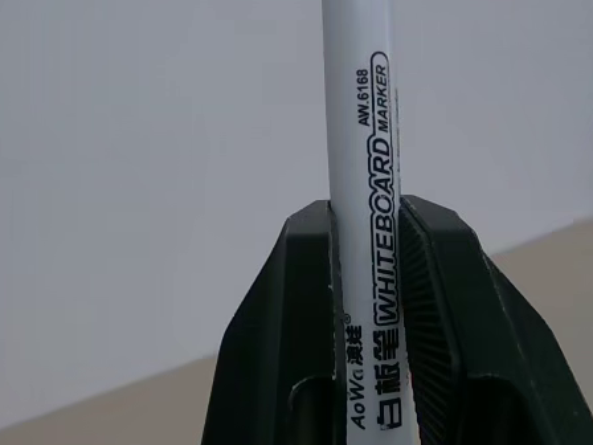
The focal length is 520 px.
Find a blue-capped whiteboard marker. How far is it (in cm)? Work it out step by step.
Position in the image: (365, 235)
Opposite edges: (332, 207), (400, 203)
Span in the image = √((400 - 332)² + (207 - 203)²) = 68 px
Actual span ≈ 1.2 cm
Depth = focal length × actual span / span in the image = 520 × 1.2 / 68 = 9.2 cm
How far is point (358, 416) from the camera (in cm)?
8.8
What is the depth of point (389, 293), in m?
0.09
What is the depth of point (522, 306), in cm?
6.5
